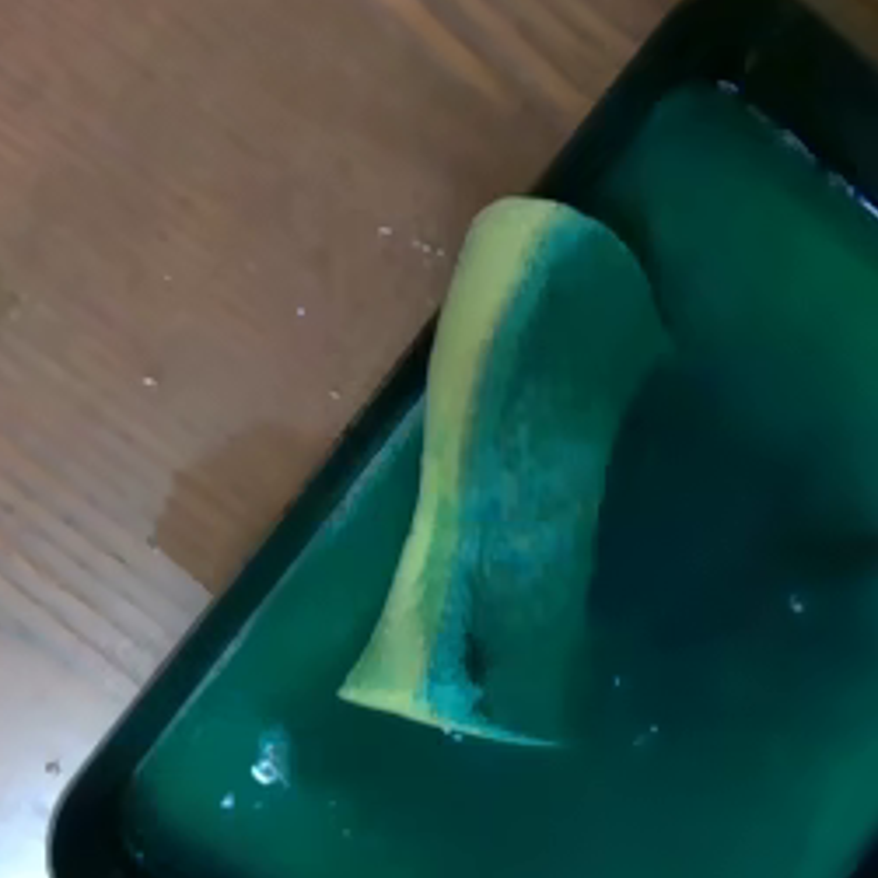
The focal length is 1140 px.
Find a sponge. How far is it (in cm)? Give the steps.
Position in the image: (494, 470)
Edge pixels: (451, 733), (587, 219)
Apparent span = √((587 - 451)² + (733 - 219)²) = 532 px
Actual span ≈ 11.2 cm
Distance = focal length · actual span / apparent span = 1140 · 11.2 / 532 = 24.0 cm
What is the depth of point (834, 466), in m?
0.31
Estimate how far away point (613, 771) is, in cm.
30.8
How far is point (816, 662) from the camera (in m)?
0.32
